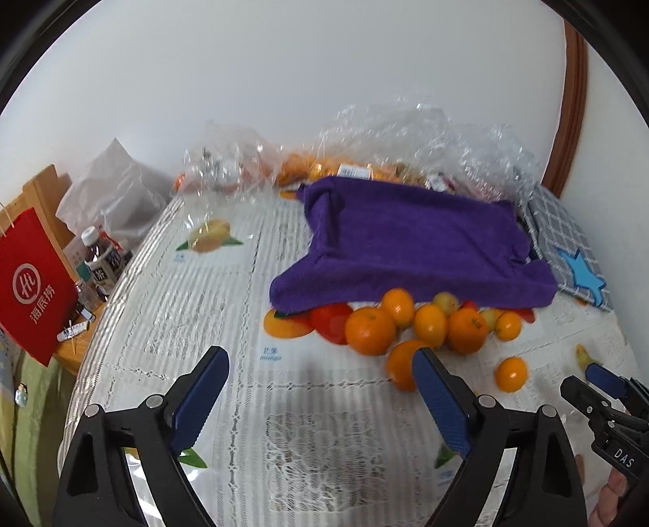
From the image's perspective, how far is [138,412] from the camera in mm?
57

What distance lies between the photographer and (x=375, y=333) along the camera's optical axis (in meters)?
0.186

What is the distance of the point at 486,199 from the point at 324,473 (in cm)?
50.9

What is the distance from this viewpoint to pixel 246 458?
133 mm

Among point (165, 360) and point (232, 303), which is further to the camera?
point (232, 303)

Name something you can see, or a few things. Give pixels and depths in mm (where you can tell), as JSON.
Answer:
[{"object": "red paper bag", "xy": [33, 283]}, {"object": "orange", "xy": [400, 363], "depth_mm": 170}, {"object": "purple towel", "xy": [405, 243], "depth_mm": 305}]

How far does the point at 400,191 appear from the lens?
14.47 inches

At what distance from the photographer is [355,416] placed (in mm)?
162

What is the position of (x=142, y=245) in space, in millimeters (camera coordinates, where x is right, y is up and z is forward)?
(-252, 50, 286)

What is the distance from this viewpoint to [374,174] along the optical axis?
0.395m

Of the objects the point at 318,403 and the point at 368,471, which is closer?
the point at 368,471

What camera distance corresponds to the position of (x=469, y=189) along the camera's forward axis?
396 mm

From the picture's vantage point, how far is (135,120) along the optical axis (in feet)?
1.192

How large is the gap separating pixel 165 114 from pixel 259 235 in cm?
40.8

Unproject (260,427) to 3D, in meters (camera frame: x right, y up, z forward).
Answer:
(-0.043, -0.103, 0.152)

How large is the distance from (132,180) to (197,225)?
24.5 cm

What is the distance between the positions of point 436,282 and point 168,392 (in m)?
0.229

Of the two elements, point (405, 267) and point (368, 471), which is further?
point (405, 267)
